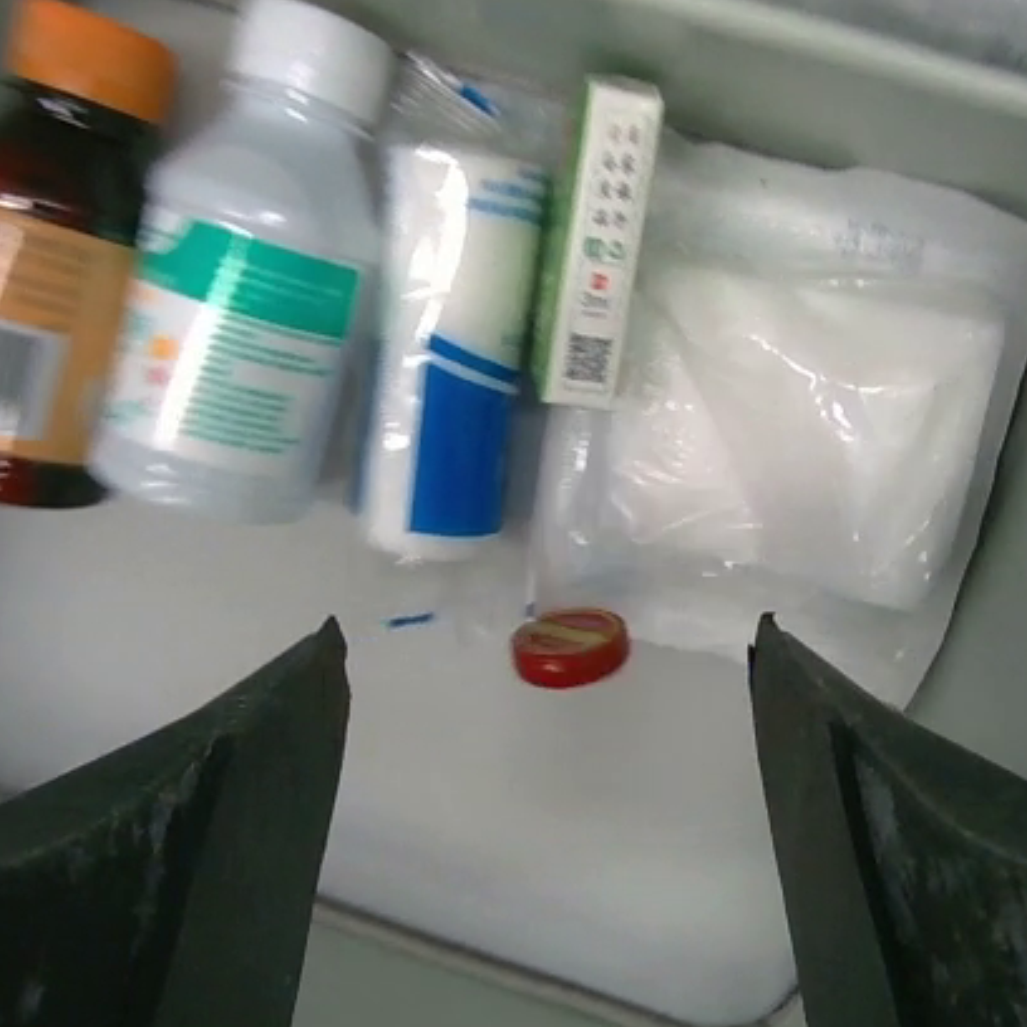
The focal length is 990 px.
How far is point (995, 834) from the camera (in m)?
0.074
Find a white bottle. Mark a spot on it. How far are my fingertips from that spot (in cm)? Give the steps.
Where the fingertips would meet: at (547, 657), depth ≈ 14.9 cm
White bottle: at (260, 232), depth ≈ 18.2 cm
Ahead = object depth - fingertip depth = 18.2 - 14.9 = 3.3 cm
Right of the fingertips ≈ -5.5 cm
Down from the fingertips ≈ -7.4 cm
Straight-line distance = √(ahead² + right² + down²) = √(3.3² + (-5.5)² + (-7.4)²) = 9.8 cm
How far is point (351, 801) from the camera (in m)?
0.244
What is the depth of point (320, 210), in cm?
18.6
